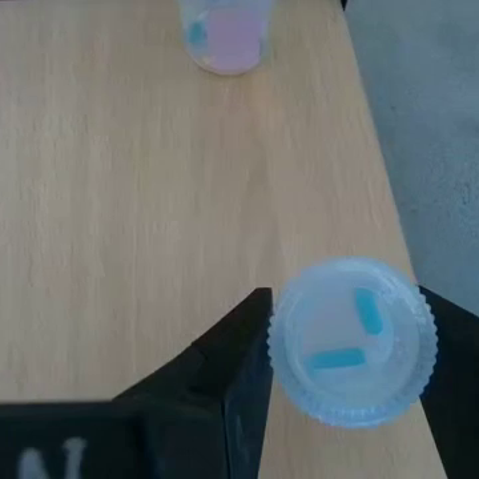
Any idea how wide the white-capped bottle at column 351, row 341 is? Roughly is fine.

3 cm

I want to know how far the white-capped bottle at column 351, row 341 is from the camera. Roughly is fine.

8 cm

